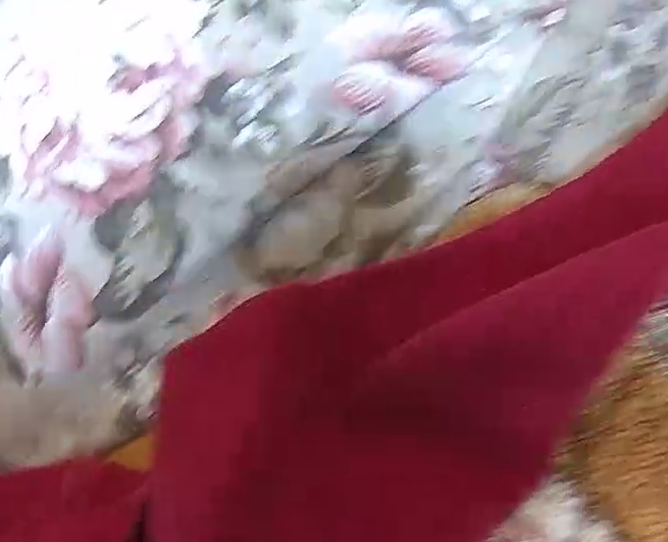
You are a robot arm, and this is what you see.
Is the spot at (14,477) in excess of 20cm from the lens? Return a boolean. True
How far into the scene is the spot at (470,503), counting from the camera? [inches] 6.9
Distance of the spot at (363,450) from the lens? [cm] 19.4
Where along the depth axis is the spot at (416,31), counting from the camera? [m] 0.273
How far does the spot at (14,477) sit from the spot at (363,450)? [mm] 227
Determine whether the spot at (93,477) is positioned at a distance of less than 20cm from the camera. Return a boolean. False
